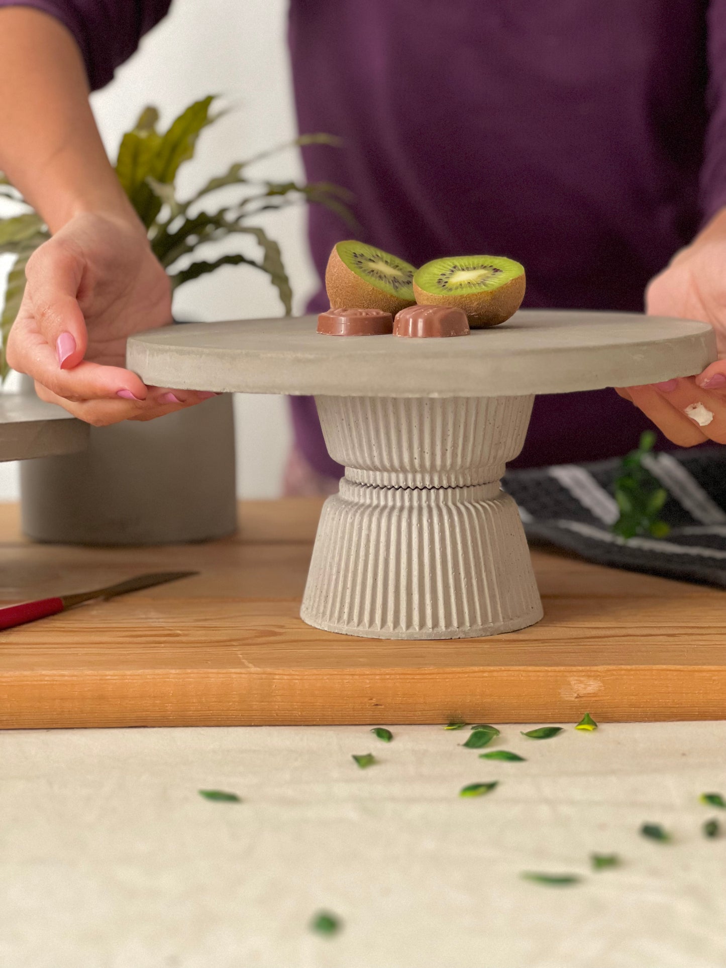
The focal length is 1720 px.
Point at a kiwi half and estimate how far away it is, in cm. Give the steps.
Location: (474, 287)
Endpoints: (413, 280), (524, 292)
Size in the image = √((524 − 413)² + (292 − 280)²) = 112 px
Physical size ≈ 5.5 cm
Depth = focal length × physical size ÷ size in the image = 1720 × 5.5 ÷ 112 = 84.5 cm
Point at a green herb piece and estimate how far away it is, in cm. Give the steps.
Location: (640, 495)
Endpoints: (640, 533), (641, 435)
Size in the image = √((641 − 640)² + (533 − 435)²) = 98 px
Physical size ≈ 6.2 cm
Depth = focal length × physical size ÷ size in the image = 1720 × 6.2 ÷ 98 = 108.8 cm
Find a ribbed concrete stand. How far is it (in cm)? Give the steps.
Location: (421, 521)
Endpoints: (415, 637), (429, 399)
Size in the image = √((429 − 415)² + (637 − 399)²) = 238 px
Physical size ≈ 11.7 cm
Depth = focal length × physical size ÷ size in the image = 1720 × 11.7 ÷ 238 = 84.6 cm
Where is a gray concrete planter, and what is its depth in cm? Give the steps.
Location: (138, 483)
Endpoints: (22, 512), (233, 458)
Size in the image = √((233 − 22)² + (512 − 458)²) = 218 px
Physical size ≈ 13.3 cm
Depth = focal length × physical size ÷ size in the image = 1720 × 13.3 ÷ 218 = 104.9 cm
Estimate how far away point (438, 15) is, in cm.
117.1
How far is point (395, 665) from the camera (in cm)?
80.4
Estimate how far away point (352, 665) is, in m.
0.80
